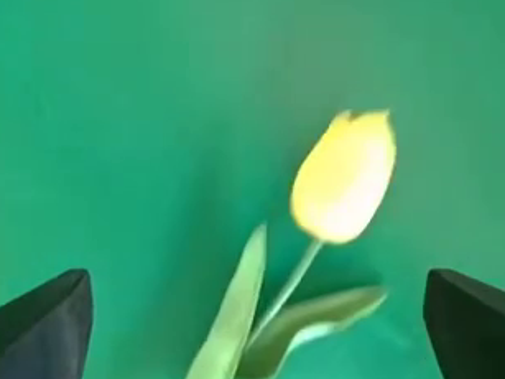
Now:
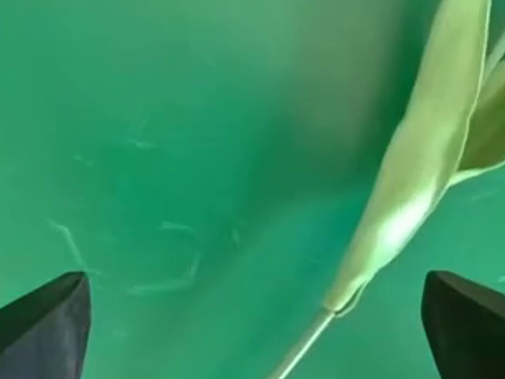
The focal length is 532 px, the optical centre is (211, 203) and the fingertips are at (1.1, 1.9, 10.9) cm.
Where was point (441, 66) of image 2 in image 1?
[227, 318]
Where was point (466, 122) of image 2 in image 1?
[238, 353]
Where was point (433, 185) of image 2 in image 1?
out of view
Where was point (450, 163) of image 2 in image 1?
[228, 376]
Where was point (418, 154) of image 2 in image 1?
[210, 367]
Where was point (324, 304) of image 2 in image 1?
out of view
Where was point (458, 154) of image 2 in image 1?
[232, 371]
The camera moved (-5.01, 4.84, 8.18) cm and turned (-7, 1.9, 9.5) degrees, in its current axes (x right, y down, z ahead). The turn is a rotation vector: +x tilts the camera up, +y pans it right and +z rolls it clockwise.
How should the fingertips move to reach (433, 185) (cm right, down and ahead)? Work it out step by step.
Match in image 1: out of view, so can't triangulate
Depth ≈ 13.9 cm
Right of the camera = (x - centre x) * depth / focal length = (433 - 211) * 13.9 / 532 = 5.8 cm
Down from the camera = (y - centre y) * depth / focal length = (185 - 203) * 13.9 / 532 = -0.5 cm
Offset = (right, down, depth) - fingertips = (5.8, -0.5, 13.9) - (1.1, 1.9, 10.9) = (4.7, -2.4, 3.0) cm
Is that point where the fingertips would close? no
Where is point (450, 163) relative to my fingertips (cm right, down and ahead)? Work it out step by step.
Match in image 1: (228, 376)
Lens distortion: small
Corrected for the turn = (228, 376) rotated by (7, -1.9, -9.5) degrees = (232, 303)
Shift in x = 232 - 450 = -218 px
Pixels from centre = 232 - 211 = 21 px
Depth = (focal length * move right - pixels from centre * move ahead) / shift = (532 * (-5.01) - 21 * 8.18) / (-218) = (-2665.32 - 171.78) / (-218) = -2837.1 / (-218) = 13.0 cm
Right of the camera = (x - centre x) * depth / focal length = (450 - 211) * 13.0 / 532 = 5.8 cm
Down from the camera = (y - centre y) * depth / focal length = (163 - 203) * 13.0 / 532 = -1.0 cm
Offset = (right, down, depth) - fingertips = (5.8, -1.0, 13.0) - (1.1, 1.9, 10.9) = (4.7, -2.9, 2.1) cm
Is that point where the fingertips would close? no
